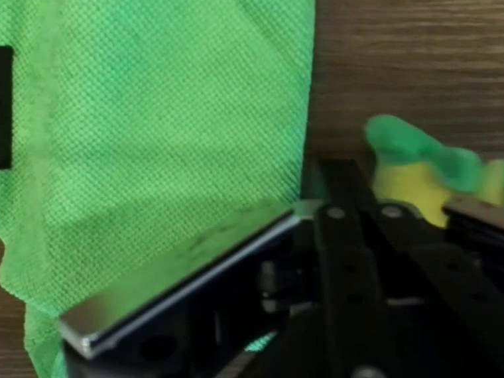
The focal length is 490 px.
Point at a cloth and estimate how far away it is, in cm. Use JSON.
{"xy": [153, 85], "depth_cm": 17.1}
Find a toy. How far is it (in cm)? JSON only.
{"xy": [462, 169], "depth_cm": 15.3}
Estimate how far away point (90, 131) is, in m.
0.169
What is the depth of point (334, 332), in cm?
7.7
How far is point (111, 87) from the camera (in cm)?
16.6
